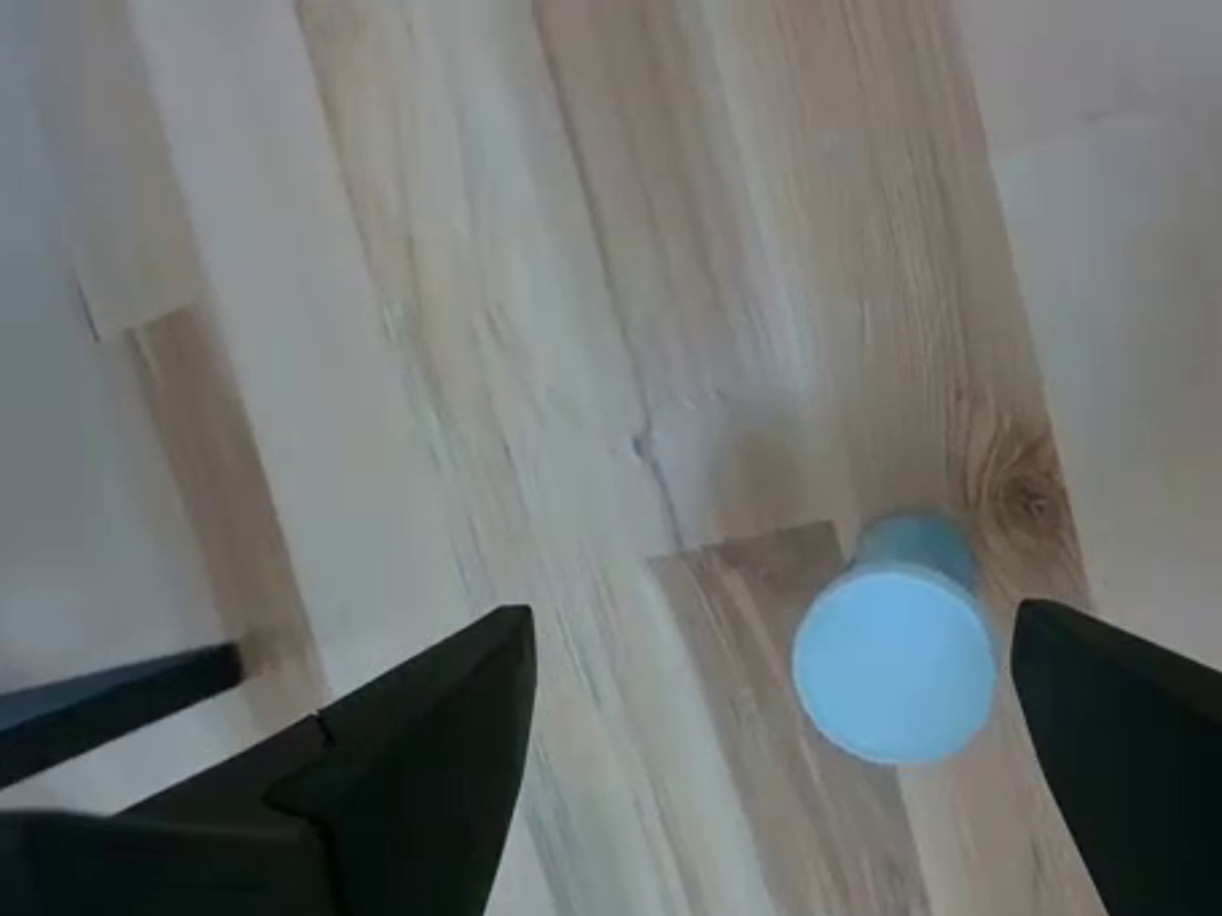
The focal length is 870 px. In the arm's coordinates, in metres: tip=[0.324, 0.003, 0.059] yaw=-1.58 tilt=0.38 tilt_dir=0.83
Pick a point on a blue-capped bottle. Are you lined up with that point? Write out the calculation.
Blue-capped bottle: at (898, 662)
Going straight down, the gripper lands at: (784, 631)
Error right in the picture ~ 0.015 m
Error up in the picture ~ -0.003 m
Picture right, in the arm's axes = (cos(yaw), sin(yaw)) = (cos(-1.58), sin(-1.58)) = (-0.009, -1.000)
Picture up, in the arm's axes = (-sin(yaw), cos(yaw)) = (1.000, -0.009)
Move = error right * picture right + error up * picture up = 0.015 * (-0.009, -1.000) + (-0.003) * (1.000, -0.009) = (-0.003, -0.015) m
New position = tip + move = (0.324, 0.003) + (-0.003, -0.015) = (0.321, -0.012) m
Distance to move = sqrt((-0.003)**2 + (-0.015)**2) = 0.015 m
Lined up (within 0.02 m)? 0.015 < 0.02, so yes
